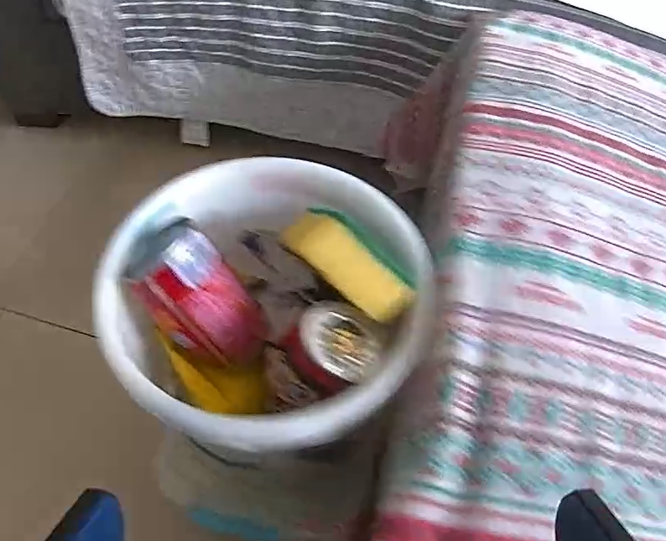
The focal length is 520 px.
Query: The surface at [147, 98] is how far from the camera? Give it in centimeters. No need to be exact. Reply in plain English.
Result: Roughly 72 centimeters.
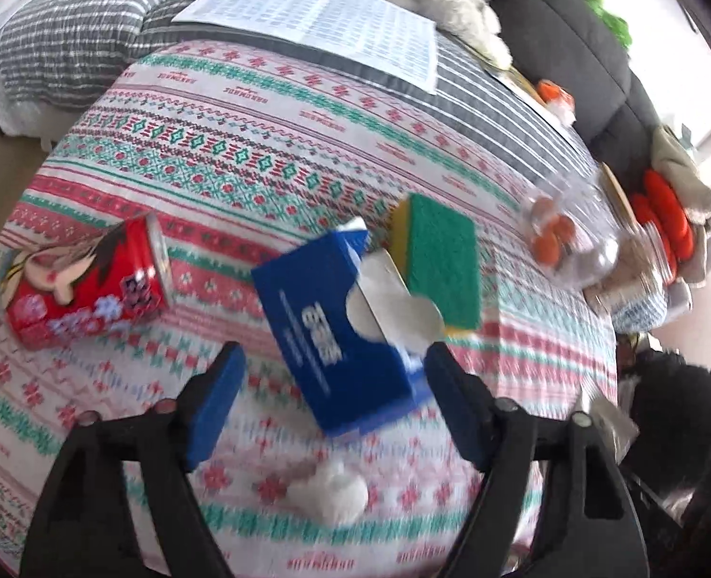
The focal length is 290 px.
Query: The surface at [543, 145] is how far from the camera? Give it in centimeters. No need to be exact. Reply in plain English.
Result: Roughly 32 centimeters.
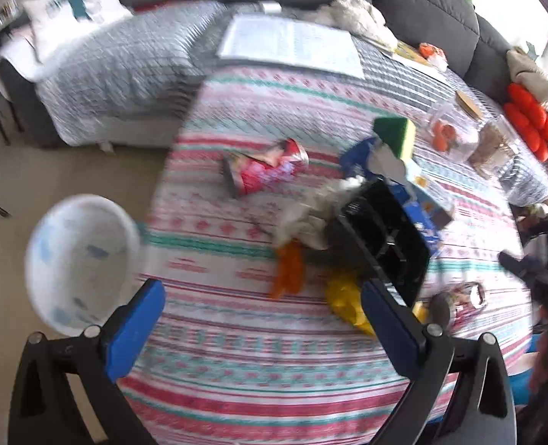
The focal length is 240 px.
Query: The surface at [397, 170] is how far from the camera? Give it in centimeters. No need to be exact. Reply in plain English.
Result: Roughly 24 centimeters.
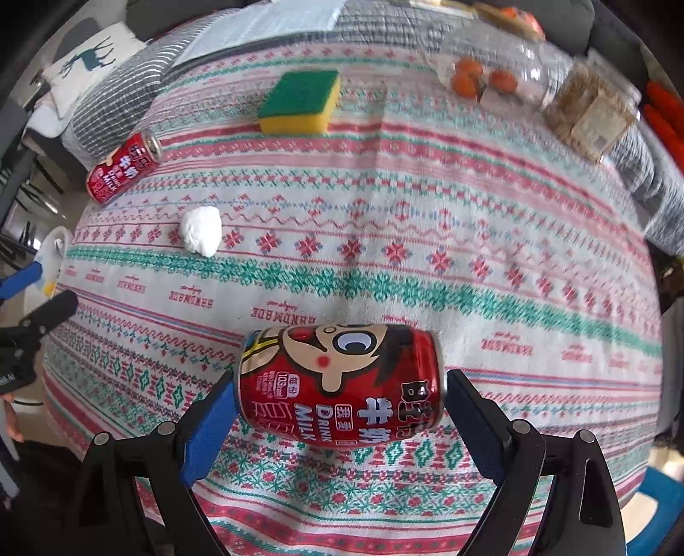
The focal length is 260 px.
Query: The surface at [250, 335] is how far from the camera? Give it in centimeters. No need to be exact. Reply in plain English.
Result: Roughly 11 centimeters.
